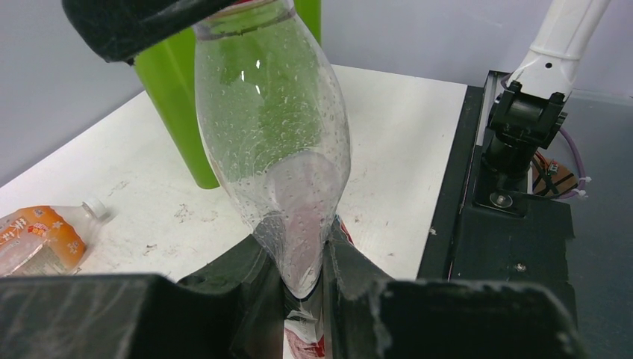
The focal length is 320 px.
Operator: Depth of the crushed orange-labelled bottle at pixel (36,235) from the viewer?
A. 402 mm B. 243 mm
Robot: A.
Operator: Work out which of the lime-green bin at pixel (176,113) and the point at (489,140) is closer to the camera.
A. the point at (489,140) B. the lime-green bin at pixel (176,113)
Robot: B.
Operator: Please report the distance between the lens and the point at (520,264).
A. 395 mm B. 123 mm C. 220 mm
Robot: A.
